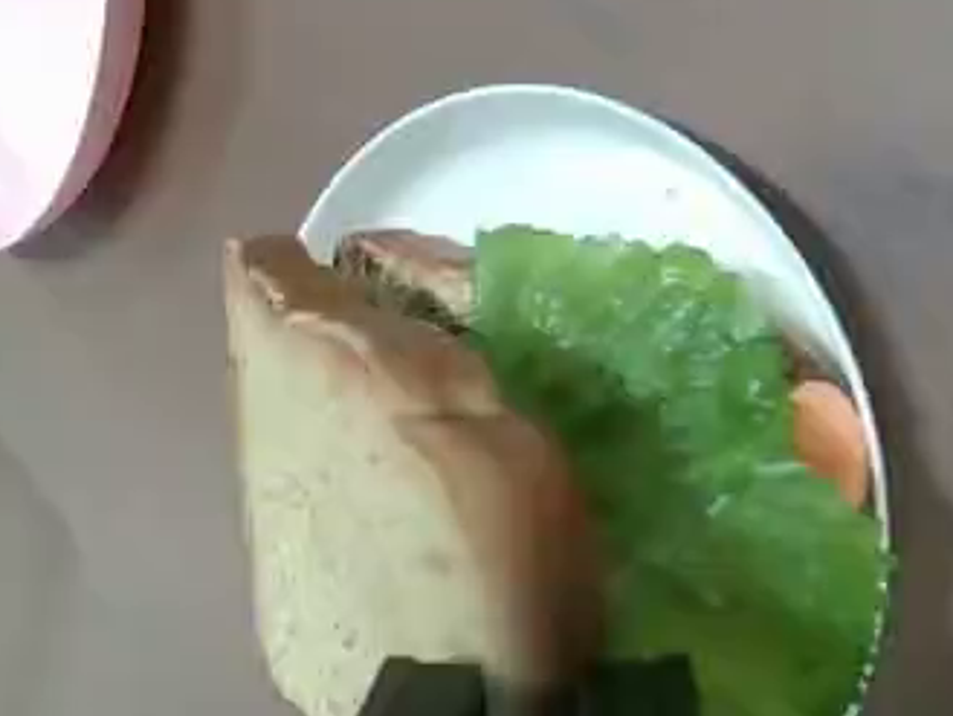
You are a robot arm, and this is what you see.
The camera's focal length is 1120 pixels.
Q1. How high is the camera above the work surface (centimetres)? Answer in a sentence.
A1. The camera is at 21cm.

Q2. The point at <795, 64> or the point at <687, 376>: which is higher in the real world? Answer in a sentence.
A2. The point at <687, 376> is higher.

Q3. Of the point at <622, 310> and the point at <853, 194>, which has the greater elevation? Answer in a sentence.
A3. The point at <622, 310> is higher.

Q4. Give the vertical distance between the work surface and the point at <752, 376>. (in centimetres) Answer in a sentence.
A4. It's 3cm up.

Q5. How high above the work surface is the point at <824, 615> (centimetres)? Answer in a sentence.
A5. Its height is 4cm.

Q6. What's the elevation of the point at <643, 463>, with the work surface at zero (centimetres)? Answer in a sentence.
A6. Its height is 4cm.

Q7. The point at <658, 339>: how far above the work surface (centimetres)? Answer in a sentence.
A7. Its height is 3cm.

